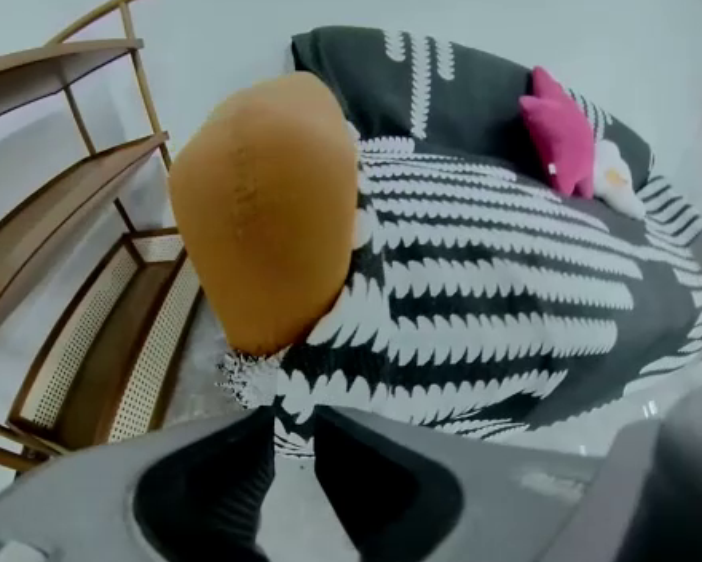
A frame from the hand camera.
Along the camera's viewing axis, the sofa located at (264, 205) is 9.1 centimeters out.
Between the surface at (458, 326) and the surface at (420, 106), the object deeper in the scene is the surface at (420, 106).
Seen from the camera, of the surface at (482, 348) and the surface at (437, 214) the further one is the surface at (437, 214).
